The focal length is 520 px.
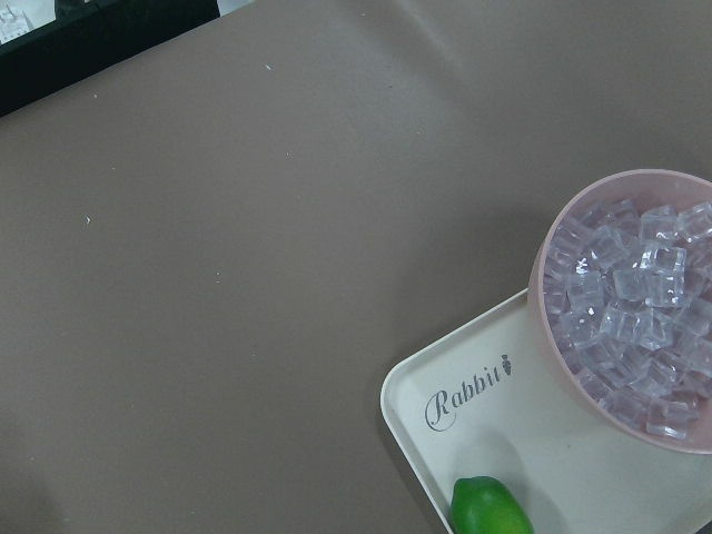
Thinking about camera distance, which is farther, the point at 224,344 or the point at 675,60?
the point at 675,60

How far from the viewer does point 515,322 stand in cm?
43.6

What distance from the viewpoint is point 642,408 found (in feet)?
1.197

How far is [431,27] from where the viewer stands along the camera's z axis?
522 mm

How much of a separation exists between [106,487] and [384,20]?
0.484 metres

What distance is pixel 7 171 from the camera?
17.58 inches

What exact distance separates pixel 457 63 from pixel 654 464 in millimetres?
397

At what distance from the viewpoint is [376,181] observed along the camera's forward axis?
467mm

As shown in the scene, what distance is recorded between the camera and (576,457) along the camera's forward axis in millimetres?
407

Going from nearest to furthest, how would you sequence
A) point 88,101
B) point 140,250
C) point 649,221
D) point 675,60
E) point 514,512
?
point 514,512
point 649,221
point 140,250
point 88,101
point 675,60

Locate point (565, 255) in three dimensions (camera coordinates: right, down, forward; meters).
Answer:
(0.152, -0.011, 0.377)

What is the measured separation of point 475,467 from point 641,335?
0.521ft

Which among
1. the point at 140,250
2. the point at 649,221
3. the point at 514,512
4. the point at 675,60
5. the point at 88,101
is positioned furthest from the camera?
the point at 675,60

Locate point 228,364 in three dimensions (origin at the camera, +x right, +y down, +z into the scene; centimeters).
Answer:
(-10.2, 7.5, 41.1)

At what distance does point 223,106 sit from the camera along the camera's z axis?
0.479 m

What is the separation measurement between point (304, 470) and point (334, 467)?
0.075 ft

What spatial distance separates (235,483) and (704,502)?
366 millimetres

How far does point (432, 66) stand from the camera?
508 mm

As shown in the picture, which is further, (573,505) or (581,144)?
(581,144)

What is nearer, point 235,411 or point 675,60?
point 235,411

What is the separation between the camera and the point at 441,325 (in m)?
0.432

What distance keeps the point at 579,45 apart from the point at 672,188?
22.0 cm

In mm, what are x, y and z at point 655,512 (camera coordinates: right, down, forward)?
(232, 188, 399)
